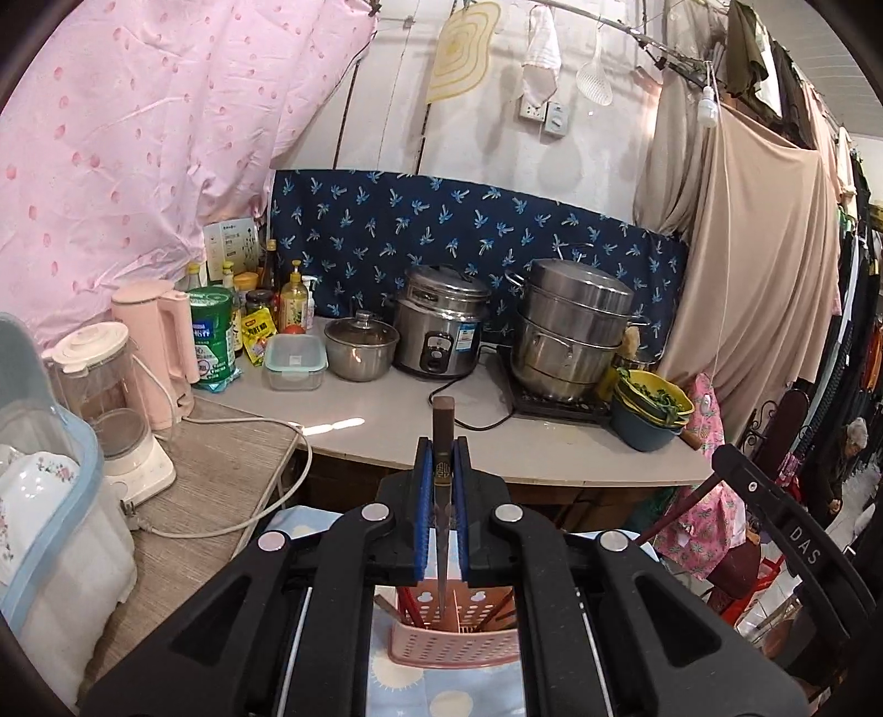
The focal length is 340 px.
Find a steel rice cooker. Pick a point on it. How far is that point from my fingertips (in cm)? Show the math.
Where the fingertips would meet: pixel (442, 446), depth: about 13.1 cm
Steel rice cooker: pixel (441, 326), depth: about 82.0 cm
Forward = object depth - fingertip depth = 82.0 - 13.1 = 68.9 cm
Right of the fingertips: about -0.2 cm
Down from the fingertips: about -11.1 cm
Total distance = sqrt(forward^2 + right^2 + down^2) = sqrt(68.9^2 + (-0.2)^2 + (-11.1)^2) = 69.8 cm
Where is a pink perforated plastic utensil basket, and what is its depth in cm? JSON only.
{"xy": [455, 640], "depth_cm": 24.0}
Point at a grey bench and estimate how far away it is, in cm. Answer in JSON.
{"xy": [402, 418], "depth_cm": 71.8}
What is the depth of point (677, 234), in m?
0.98
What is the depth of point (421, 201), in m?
0.95
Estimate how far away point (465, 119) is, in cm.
93.5
